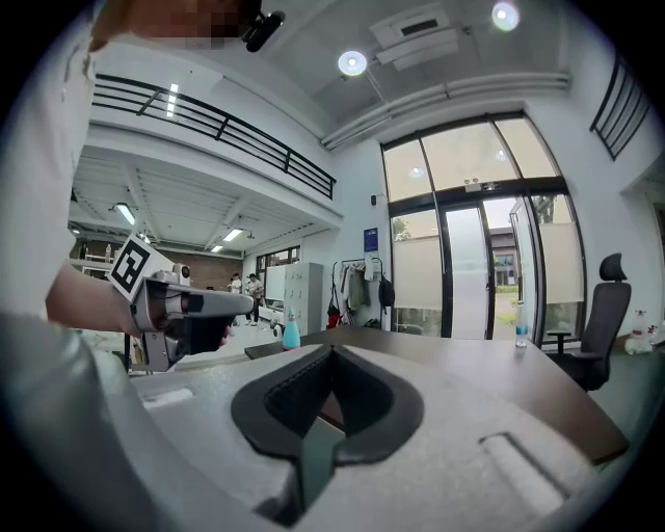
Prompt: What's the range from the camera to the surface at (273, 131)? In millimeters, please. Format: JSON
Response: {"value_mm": 2338}

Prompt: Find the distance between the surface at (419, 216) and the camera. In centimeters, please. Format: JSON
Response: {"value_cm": 263.4}

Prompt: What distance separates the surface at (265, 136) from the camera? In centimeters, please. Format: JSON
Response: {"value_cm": 212.7}

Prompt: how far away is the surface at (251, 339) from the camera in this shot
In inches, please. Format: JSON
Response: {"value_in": 131.6}

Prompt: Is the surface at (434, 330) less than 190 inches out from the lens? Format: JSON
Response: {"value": true}

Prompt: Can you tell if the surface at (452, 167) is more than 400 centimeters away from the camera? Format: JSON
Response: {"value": false}

